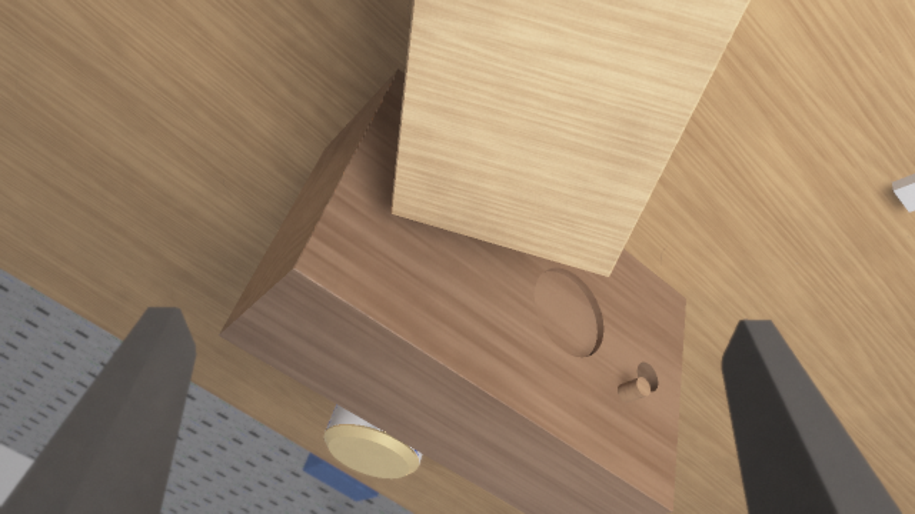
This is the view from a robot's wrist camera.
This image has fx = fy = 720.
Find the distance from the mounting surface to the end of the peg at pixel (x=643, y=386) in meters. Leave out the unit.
0.012
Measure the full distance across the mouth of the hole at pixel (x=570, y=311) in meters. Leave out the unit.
0.047
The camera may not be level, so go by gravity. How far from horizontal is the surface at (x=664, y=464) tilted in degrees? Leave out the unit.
90
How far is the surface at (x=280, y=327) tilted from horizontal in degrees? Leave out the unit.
0
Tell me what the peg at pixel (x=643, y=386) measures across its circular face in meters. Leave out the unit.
0.010
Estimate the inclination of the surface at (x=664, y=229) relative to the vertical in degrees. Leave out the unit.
90
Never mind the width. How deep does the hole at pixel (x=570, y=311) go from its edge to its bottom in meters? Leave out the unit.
0.005
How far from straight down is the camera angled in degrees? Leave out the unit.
51
